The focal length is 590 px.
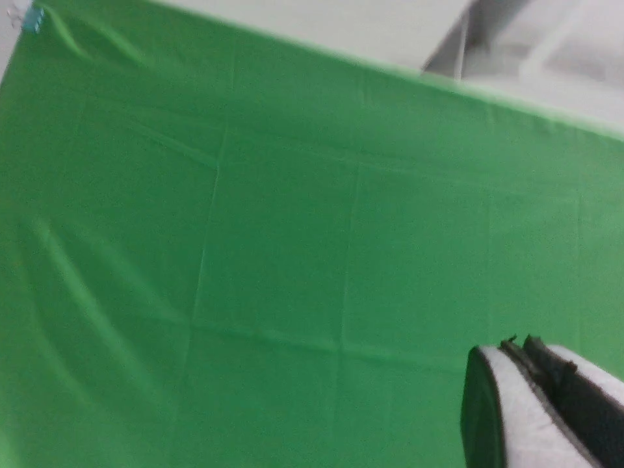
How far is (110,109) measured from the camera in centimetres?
63.5

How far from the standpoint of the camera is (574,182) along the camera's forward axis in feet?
2.580

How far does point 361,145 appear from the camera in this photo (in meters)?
0.709

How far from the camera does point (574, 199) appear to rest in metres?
0.780

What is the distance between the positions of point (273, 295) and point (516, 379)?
53.9 centimetres

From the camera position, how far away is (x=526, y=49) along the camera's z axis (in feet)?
6.050

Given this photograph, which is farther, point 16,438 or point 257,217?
point 257,217

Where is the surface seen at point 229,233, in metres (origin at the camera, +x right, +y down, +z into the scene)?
(-0.090, 0.000, 0.637)

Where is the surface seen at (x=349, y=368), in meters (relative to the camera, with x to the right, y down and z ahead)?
(0.040, 0.147, 0.637)

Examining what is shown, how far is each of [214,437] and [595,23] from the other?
66.58 inches

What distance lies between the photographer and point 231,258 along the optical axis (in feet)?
2.067

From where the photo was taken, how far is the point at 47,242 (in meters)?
0.583

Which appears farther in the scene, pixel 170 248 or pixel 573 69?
pixel 573 69

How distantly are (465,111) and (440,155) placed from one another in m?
0.075

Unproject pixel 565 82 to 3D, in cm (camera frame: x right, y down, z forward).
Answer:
(75.3, -45.1, 178.3)

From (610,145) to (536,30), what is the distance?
112.1 centimetres

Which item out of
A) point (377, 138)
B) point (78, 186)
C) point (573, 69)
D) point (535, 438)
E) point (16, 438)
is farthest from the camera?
point (573, 69)

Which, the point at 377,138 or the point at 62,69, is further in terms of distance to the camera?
the point at 377,138

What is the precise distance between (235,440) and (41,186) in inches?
12.76

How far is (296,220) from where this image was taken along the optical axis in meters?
0.662

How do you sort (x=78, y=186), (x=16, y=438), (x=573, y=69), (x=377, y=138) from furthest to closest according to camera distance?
1. (x=573, y=69)
2. (x=377, y=138)
3. (x=78, y=186)
4. (x=16, y=438)

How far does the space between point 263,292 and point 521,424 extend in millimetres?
549

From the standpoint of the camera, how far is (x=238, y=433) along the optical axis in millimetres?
587
